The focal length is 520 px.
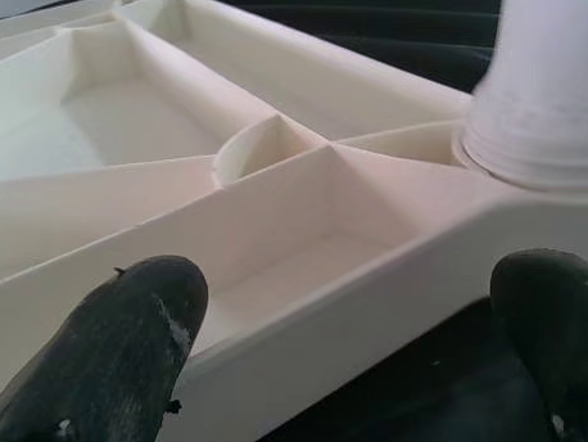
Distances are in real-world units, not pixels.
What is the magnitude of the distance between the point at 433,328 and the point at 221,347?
0.079 metres

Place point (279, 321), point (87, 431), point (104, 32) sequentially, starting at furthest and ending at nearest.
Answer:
point (104, 32), point (279, 321), point (87, 431)

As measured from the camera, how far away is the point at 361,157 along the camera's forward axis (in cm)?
16.2

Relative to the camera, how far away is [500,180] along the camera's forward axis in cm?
13.7

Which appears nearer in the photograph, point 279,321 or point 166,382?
point 166,382

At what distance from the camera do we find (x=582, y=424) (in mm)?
68

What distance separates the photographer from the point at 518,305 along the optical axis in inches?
3.44

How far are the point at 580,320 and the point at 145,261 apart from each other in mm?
71

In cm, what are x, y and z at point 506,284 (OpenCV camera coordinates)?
(3.8, 1.1, 9.1)

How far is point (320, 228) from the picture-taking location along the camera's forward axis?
0.179m

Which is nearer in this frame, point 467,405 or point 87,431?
point 87,431

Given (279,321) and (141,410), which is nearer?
(141,410)

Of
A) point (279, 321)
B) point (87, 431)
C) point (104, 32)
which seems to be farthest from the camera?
point (104, 32)

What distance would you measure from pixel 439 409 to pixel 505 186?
65 millimetres

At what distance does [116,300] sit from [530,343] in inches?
2.56

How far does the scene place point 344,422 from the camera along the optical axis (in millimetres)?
144

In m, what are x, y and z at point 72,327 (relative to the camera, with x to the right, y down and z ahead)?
(-0.029, 0.014, 0.068)

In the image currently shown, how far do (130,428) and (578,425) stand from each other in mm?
59

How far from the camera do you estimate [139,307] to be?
0.076 metres

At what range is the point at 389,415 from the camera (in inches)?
5.74

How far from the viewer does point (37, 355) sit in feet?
0.214

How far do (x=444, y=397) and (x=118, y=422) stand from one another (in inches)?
4.31

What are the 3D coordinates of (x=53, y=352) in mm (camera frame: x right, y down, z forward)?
(-30, 16, 64)
